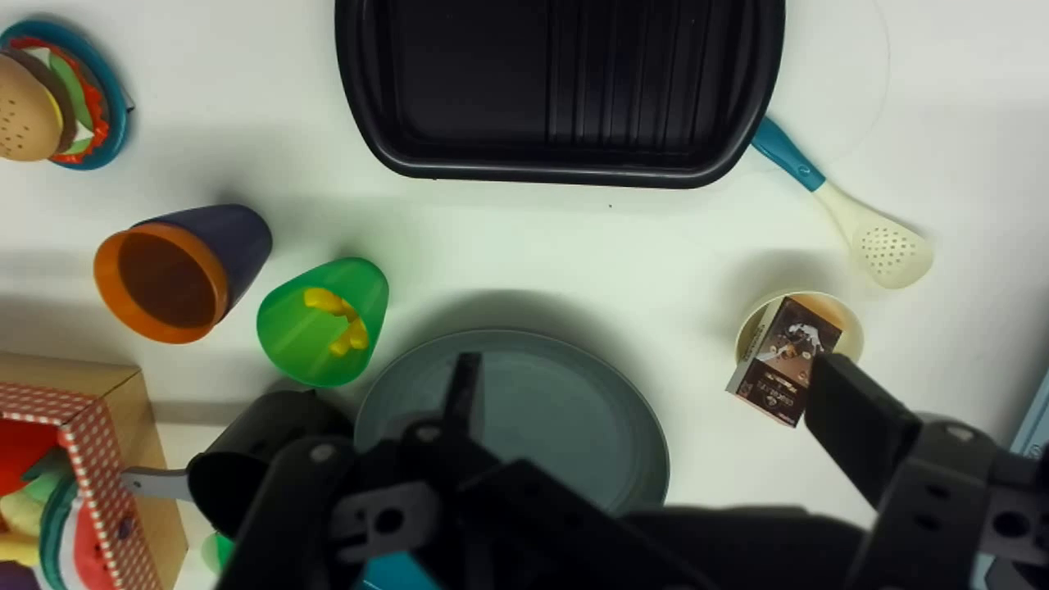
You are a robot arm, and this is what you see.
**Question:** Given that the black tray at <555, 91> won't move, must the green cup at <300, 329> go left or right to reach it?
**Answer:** right

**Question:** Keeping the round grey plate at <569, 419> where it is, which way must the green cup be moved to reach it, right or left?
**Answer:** right

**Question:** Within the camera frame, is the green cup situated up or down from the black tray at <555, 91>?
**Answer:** down

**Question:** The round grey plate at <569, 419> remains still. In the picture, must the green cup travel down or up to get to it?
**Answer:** down

